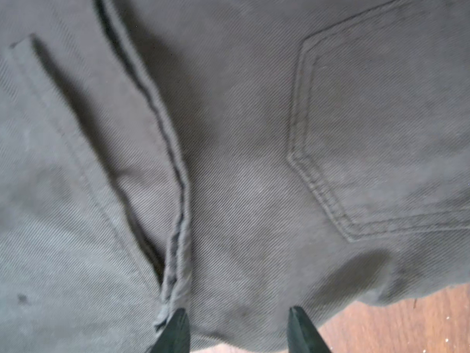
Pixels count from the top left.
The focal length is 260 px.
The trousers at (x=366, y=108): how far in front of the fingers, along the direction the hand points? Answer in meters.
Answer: Roughly 0.083 meters
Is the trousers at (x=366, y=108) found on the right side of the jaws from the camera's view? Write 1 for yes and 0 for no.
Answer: 1
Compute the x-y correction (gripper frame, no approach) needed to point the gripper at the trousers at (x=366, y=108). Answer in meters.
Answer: Right: 0.065 meters, up: 0.055 meters
